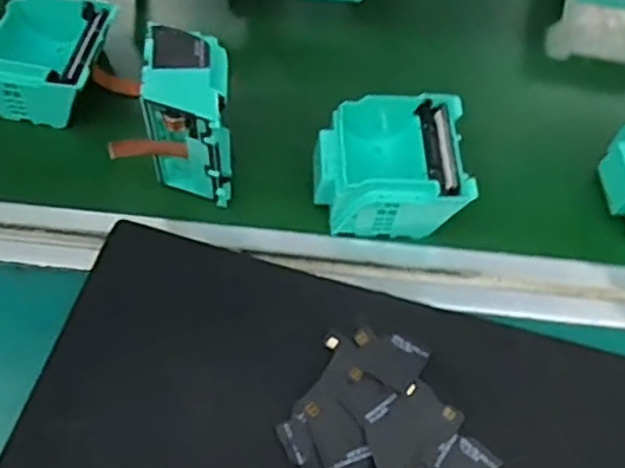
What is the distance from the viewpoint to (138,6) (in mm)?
470

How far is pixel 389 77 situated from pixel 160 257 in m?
0.206

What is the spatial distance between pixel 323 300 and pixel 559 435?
126 mm

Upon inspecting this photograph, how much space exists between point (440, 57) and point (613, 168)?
14.1 centimetres

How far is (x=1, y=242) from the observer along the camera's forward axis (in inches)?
13.96

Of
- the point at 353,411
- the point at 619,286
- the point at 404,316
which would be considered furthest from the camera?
the point at 619,286

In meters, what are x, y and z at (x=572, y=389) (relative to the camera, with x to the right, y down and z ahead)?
(0.124, 0.074, 0.322)

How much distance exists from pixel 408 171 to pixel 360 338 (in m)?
0.105

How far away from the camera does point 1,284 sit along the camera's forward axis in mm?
347

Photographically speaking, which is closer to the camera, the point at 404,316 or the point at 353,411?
the point at 353,411

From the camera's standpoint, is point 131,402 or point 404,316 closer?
point 131,402

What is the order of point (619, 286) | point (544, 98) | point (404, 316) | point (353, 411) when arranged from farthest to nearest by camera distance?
1. point (544, 98)
2. point (619, 286)
3. point (404, 316)
4. point (353, 411)

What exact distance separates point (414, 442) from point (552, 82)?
27.8 centimetres

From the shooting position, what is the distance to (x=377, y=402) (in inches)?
12.15

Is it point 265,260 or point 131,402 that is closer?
point 131,402

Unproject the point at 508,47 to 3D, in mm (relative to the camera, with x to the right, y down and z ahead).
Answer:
(137, -129, 477)

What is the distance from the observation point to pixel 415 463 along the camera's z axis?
0.970 feet

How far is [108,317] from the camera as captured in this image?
1.069 ft

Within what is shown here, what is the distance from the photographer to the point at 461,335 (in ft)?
1.095

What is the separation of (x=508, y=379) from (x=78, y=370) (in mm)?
201

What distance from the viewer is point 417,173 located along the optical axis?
37.7 centimetres

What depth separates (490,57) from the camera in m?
0.471

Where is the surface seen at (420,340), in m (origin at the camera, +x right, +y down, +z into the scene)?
(0.053, 0.052, 0.330)
